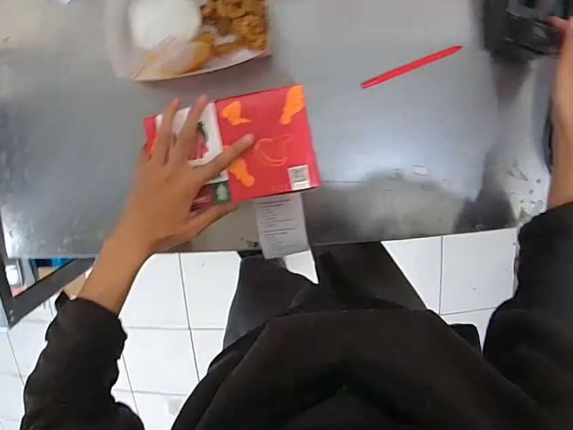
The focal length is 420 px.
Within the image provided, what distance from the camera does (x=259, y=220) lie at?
510 mm

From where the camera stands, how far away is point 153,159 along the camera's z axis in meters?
0.430

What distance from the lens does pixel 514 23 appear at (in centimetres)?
40.4

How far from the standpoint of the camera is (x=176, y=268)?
4.628ft

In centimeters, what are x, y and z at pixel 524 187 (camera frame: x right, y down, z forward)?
(33.2, -3.5, 51.6)

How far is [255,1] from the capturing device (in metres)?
0.436

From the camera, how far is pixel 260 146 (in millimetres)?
433

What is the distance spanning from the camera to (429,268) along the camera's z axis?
54.15 inches

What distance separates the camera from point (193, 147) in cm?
43.4

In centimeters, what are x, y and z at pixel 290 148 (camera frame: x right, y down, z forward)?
(0.5, -6.9, 43.4)

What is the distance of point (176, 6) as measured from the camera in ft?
1.383
